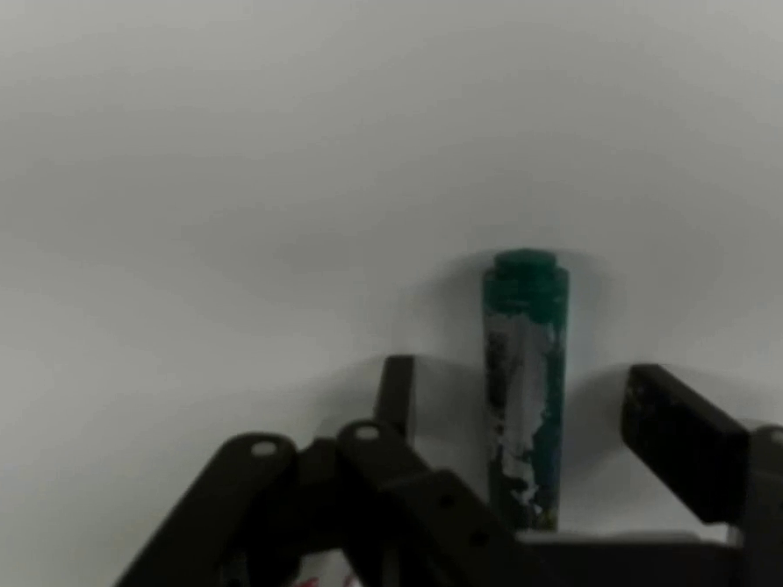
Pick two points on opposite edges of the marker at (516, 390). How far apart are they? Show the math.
Physical size ≈ 1.8 cm
Edge pixels: (486, 390), (563, 390)
Size in pixels = 563 − 486 = 77 px
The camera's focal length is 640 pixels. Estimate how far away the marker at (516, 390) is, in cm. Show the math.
Distance = focal length × physical size / size in pixels = 640 × 1.8 / 77 = 15.0 cm
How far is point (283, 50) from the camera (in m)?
0.142
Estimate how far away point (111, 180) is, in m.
0.152
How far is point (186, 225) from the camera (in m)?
0.155
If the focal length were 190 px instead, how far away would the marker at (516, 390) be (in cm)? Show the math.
Distance = focal length × physical size / size in pixels = 190 × 1.8 / 77 = 4.4 cm
